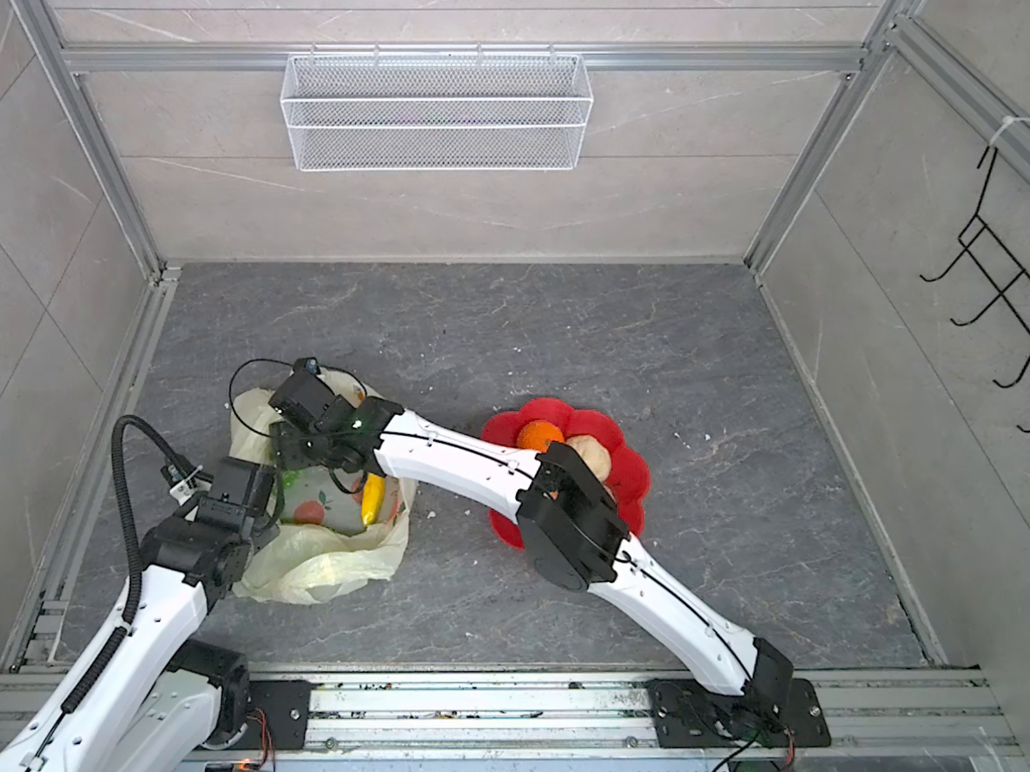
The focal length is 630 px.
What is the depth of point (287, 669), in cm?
79.9
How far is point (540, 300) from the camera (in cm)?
117.8
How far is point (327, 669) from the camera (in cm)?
80.4
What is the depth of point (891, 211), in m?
0.926
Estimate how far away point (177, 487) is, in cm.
73.2
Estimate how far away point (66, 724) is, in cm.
43.9
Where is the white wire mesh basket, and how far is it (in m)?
(336, 121), 0.952 m
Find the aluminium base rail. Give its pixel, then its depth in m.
(352, 716), 0.763 m
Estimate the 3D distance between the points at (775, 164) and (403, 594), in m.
0.938
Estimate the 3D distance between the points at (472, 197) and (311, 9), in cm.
42.3
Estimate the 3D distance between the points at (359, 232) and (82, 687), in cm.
86.9
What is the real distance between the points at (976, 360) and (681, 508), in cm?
41.1
